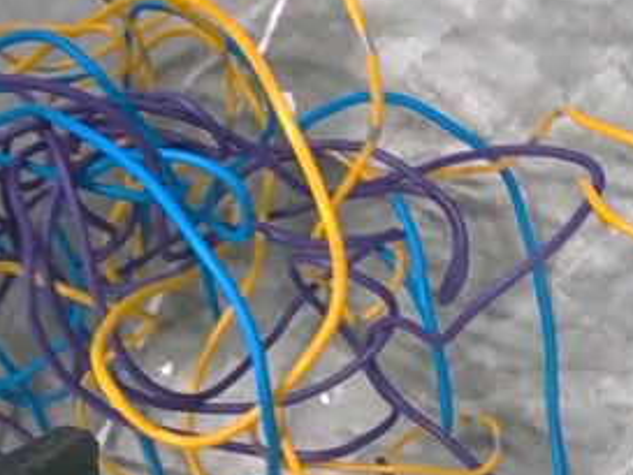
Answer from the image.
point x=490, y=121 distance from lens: 8 inches
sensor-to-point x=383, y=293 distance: 8 inches
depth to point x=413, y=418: 8 inches
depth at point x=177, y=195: 7 inches
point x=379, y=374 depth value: 8 inches
